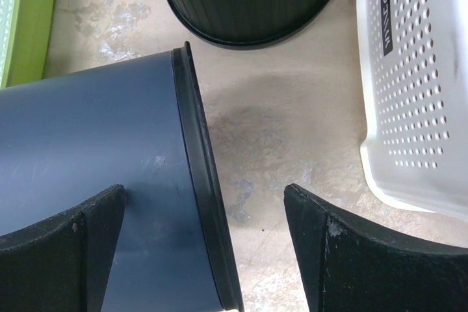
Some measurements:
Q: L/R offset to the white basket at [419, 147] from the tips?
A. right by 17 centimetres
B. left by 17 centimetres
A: A
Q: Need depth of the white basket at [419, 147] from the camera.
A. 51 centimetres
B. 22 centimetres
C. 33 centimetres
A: B
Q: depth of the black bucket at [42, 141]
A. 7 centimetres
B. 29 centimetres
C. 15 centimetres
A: C
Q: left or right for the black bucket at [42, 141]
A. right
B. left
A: B
